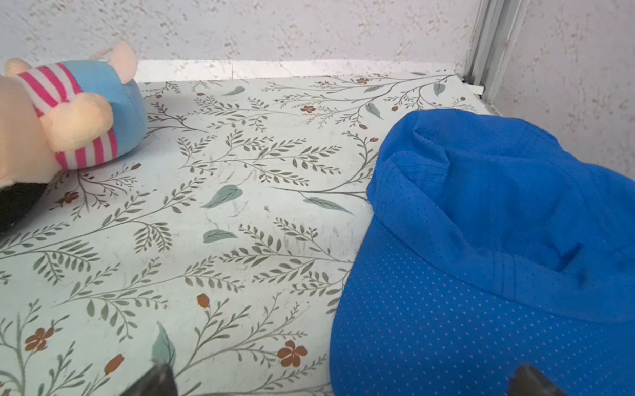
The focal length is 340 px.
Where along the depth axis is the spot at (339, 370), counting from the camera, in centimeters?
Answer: 17.0 centimeters
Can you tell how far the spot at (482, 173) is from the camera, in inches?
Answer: 9.1 inches
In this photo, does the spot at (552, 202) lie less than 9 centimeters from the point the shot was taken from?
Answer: no
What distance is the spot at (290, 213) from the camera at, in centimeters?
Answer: 26.9 centimeters
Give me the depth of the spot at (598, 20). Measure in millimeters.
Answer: 303 millimeters
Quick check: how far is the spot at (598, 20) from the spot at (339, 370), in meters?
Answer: 0.374 meters
